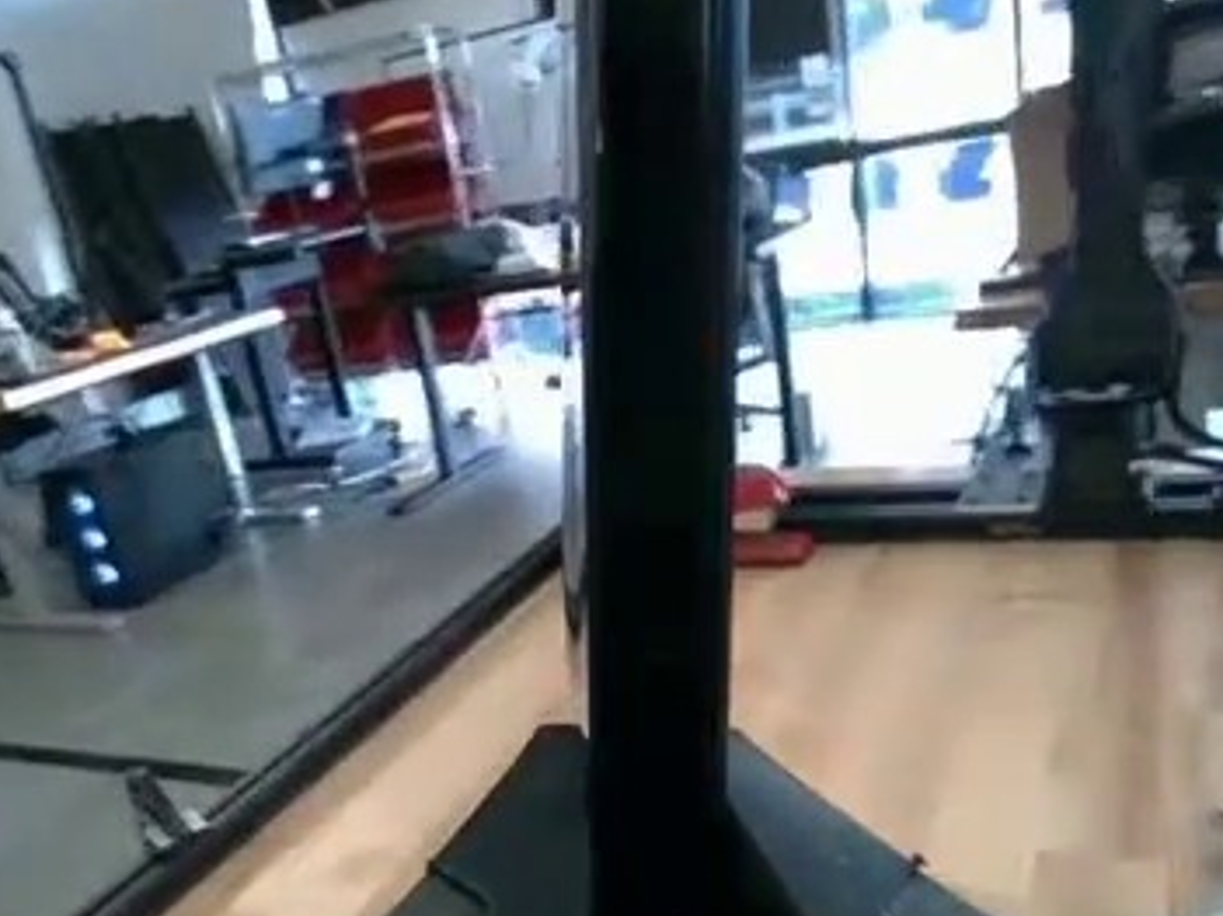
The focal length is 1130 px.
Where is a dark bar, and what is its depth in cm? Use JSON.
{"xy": [646, 694], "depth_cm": 8.3}
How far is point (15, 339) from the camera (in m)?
3.51
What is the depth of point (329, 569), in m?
3.65
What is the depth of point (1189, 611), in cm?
61.1
